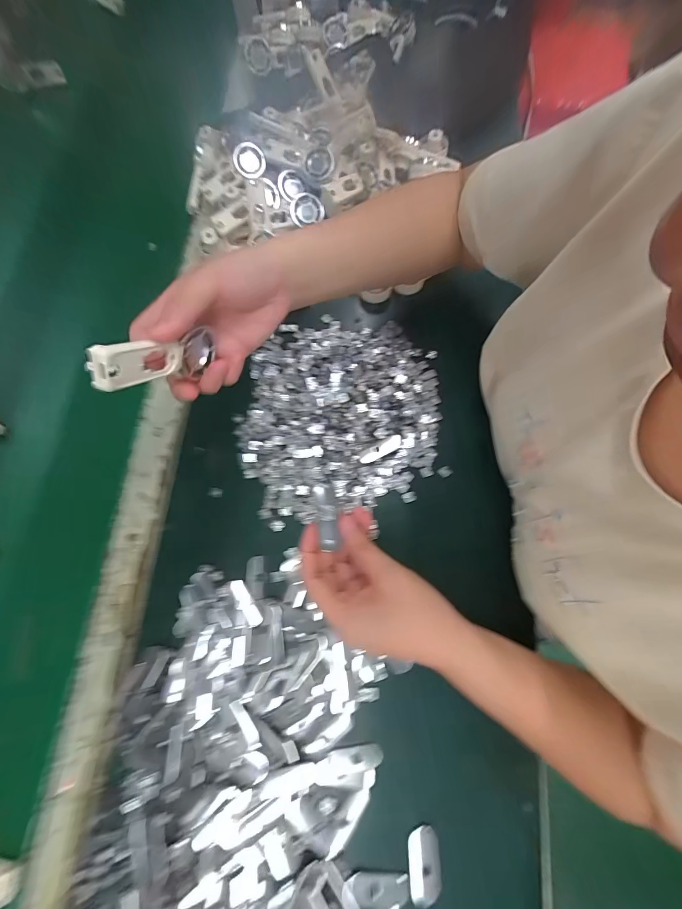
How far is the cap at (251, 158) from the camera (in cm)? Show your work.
Endpoints: (249, 141), (249, 180)
Physical size ≈ 5.4 cm
Size in the image = 180 - 141 = 39 px
Focal length ≈ 350 px
Distance from the camera = focal length × physical size / size in the image = 350 × 5.4 / 39 = 48.5 cm
